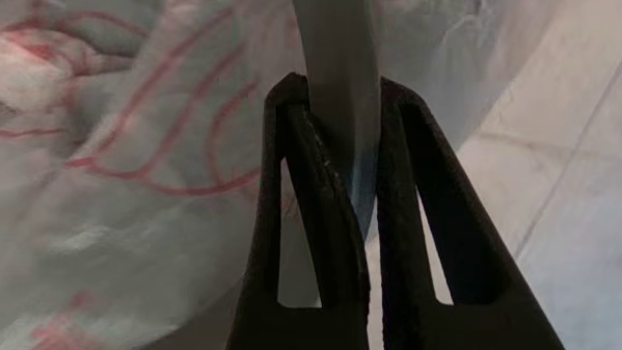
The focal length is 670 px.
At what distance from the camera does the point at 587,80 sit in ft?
1.461

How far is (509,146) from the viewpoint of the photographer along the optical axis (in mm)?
480

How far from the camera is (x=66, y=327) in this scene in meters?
0.183

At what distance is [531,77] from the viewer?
0.445 m

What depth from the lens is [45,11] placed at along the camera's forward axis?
0.220m

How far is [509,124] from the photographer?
46.8 cm

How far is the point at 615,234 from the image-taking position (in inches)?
21.04

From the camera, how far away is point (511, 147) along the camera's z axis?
48.1cm

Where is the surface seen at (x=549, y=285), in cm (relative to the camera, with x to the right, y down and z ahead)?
(20.0, 9.2, 57.1)

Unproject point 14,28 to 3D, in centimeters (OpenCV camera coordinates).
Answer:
(-9.7, -4.8, 21.2)

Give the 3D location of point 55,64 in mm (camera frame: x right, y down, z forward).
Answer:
(-84, -36, 215)

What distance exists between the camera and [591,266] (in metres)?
0.556
